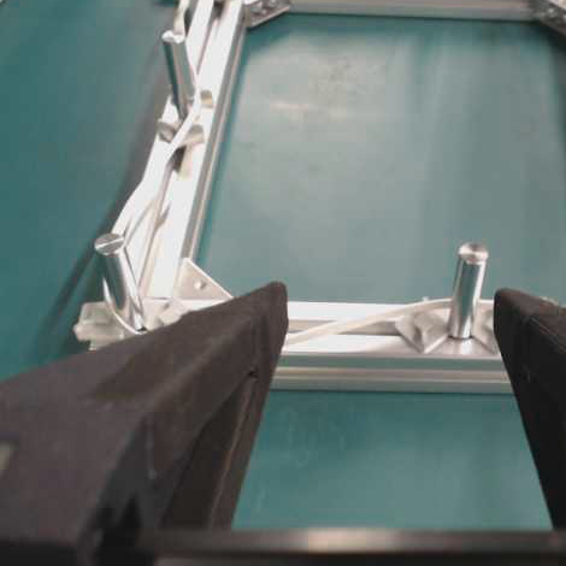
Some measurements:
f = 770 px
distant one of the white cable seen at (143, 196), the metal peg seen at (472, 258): white cable
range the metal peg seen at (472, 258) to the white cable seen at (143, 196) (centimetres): 19.0
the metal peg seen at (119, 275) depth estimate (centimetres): 32.2
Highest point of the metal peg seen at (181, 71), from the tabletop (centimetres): 8.4
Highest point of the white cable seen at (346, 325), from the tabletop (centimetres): 3.6
